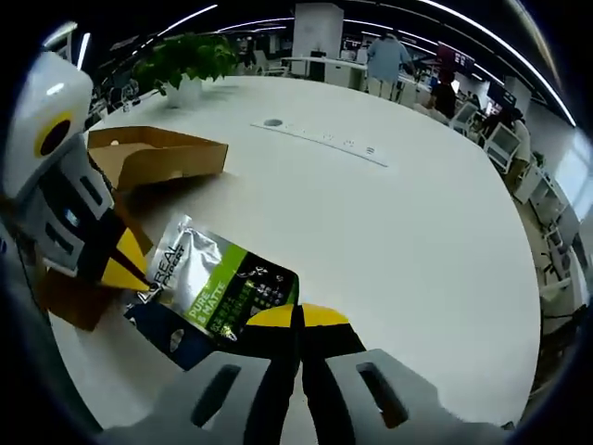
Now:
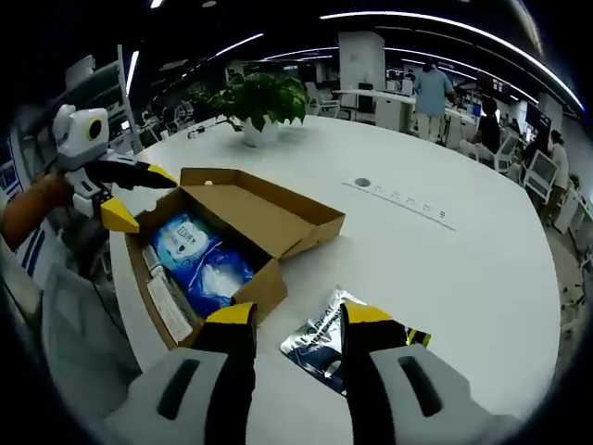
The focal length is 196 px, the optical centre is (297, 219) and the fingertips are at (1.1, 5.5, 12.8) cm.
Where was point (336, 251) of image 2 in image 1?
[217, 189]
